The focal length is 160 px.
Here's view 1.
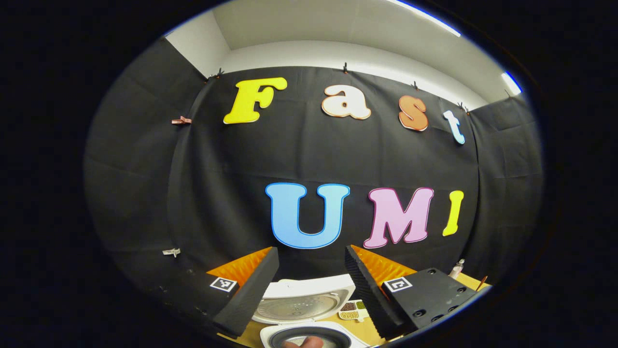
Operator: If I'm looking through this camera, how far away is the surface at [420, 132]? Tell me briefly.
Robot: About 619 mm.
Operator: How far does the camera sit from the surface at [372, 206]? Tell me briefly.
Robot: About 588 mm.
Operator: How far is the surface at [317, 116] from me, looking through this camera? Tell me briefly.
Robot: 630 mm from the camera.
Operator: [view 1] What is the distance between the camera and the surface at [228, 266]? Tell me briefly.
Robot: About 87 mm.
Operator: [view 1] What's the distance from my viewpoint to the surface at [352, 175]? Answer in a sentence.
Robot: The camera is 600 mm from the surface at [352, 175].
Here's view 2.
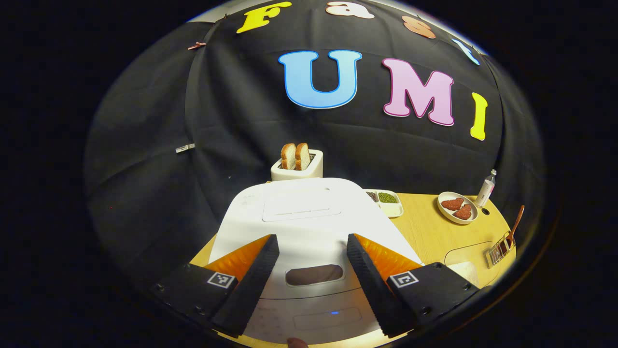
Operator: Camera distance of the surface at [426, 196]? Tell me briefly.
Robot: 523 mm.
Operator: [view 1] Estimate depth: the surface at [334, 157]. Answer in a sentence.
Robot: The camera is 607 mm from the surface at [334, 157].
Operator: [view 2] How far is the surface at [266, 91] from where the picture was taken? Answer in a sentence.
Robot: It's roughly 512 mm from the lens.
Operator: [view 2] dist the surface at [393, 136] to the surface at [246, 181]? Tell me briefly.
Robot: Roughly 721 mm.
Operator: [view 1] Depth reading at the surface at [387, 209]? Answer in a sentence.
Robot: It's roughly 580 mm from the lens.
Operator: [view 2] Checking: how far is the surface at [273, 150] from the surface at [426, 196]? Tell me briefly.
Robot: Straight line: 708 mm.
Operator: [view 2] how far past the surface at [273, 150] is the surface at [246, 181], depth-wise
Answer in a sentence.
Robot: The surface at [246, 181] sits 111 mm further back.
